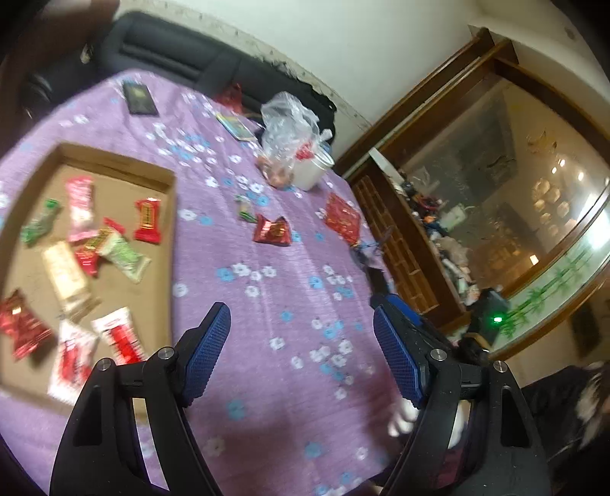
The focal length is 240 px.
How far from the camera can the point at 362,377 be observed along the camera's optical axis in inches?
14.07

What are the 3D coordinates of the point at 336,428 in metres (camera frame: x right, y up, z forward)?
(0.048, -0.253, 0.260)

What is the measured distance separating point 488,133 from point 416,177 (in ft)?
2.154

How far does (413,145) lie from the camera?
57.94 inches

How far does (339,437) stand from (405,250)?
1.065 m

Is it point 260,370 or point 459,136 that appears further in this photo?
point 459,136

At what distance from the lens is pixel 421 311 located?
1.035m

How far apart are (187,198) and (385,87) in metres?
1.959

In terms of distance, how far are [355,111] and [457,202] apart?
1.140 m

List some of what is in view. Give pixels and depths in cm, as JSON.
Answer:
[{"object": "cardboard tray", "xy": [114, 164], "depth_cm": 23.2}]

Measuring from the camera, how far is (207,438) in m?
0.161

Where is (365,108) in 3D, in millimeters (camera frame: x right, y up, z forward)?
(539, 1199, 1695)

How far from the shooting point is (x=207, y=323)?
0.304ft

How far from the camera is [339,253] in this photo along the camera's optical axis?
54.6cm

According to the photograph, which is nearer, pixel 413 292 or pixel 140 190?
pixel 140 190

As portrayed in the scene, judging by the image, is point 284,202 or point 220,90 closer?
point 284,202

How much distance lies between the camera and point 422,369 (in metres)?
0.066

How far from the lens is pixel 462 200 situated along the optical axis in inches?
45.02
